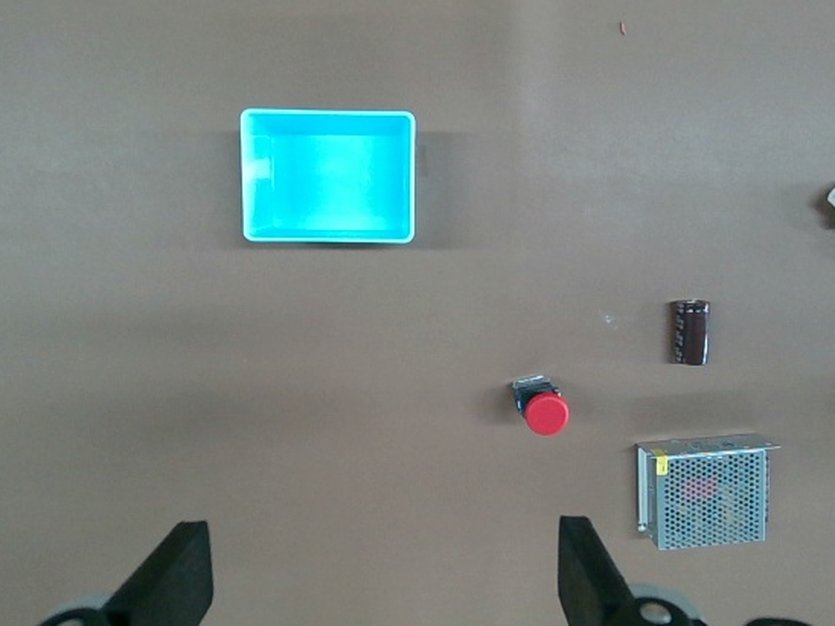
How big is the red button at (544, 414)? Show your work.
Real span ~ 3.8 cm
Opposite edges: (531, 429), (561, 398)
Apparent span = sqrt((561 - 531)**2 + (429 - 398)**2) = 43 px
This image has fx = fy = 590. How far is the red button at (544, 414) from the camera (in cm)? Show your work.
Distance = focal length * real span / apparent span = 590 * 3.8 / 43 = 52.1 cm
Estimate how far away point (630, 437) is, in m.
0.605
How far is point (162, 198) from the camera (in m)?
0.558
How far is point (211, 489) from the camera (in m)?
0.600
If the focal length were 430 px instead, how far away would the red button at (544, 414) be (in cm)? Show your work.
Distance = focal length * real span / apparent span = 430 * 3.8 / 43 = 38.0 cm
